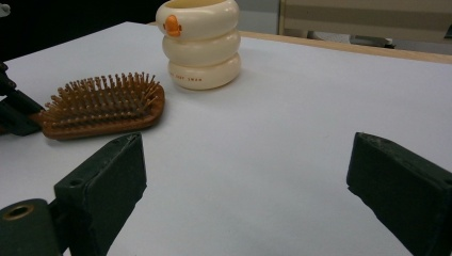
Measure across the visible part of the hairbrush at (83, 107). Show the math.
Physical span ≈ 15.2 cm
Edges: (33, 115), (165, 96)
Span in pixels = sqrt((165 - 33)^2 + (115 - 96)^2) = 133 px
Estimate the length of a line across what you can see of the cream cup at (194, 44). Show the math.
Physical span ≈ 9.6 cm
Edges: (162, 44), (239, 44)
Span in pixels = 239 - 162 = 77 px
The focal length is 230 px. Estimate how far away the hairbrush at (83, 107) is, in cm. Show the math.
Depth = focal length * physical span / span in pixels = 230 * 15.2 / 133 = 26.3 cm
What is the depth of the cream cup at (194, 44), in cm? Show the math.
Depth = focal length * physical span / span in pixels = 230 * 9.6 / 77 = 28.7 cm
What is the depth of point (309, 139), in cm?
21.9
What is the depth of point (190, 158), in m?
0.213
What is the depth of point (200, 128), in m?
0.246
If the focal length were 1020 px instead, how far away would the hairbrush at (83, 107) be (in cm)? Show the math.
Depth = focal length * physical span / span in pixels = 1020 * 15.2 / 133 = 116.6 cm
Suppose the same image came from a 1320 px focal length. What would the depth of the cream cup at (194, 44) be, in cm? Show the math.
Depth = focal length * physical span / span in pixels = 1320 * 9.6 / 77 = 164.6 cm
